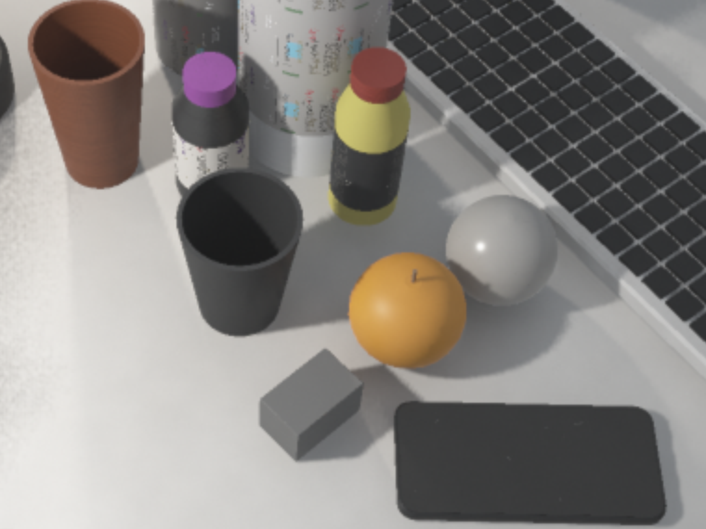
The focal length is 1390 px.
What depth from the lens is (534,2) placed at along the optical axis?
0.940 meters

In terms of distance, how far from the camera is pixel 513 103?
89.0 cm

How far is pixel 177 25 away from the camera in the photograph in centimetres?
86.3

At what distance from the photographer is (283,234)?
77.7 cm

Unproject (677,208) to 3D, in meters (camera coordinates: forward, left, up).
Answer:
(0.851, -0.194, 0.033)

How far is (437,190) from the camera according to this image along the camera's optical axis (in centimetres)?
86.8

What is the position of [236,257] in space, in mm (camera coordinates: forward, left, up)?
(812, 68, 4)

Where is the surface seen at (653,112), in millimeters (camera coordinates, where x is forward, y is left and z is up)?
(893, -188, 96)

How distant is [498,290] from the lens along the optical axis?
0.785 m

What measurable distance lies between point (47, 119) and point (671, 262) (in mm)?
395

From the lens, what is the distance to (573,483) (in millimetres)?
753

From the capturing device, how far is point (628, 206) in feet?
2.787

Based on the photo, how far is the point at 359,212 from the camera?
2.749ft
